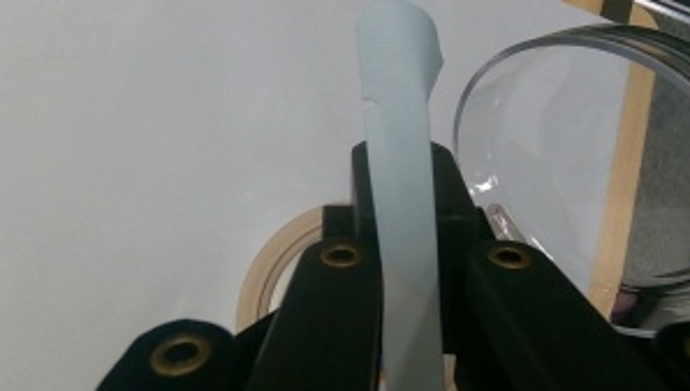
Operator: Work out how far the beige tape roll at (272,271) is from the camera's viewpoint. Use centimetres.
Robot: 16.0
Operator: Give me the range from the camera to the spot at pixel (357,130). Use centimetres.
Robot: 27.5
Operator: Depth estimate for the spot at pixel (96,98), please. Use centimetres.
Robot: 26.3
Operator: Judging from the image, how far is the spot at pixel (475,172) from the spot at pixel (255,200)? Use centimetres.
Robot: 14.1
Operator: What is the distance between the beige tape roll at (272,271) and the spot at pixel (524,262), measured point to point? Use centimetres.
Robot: 9.8
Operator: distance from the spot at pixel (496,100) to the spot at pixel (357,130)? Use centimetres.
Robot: 15.1
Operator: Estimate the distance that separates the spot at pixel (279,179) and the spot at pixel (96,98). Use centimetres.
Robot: 10.3
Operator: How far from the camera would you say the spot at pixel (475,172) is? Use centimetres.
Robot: 14.7
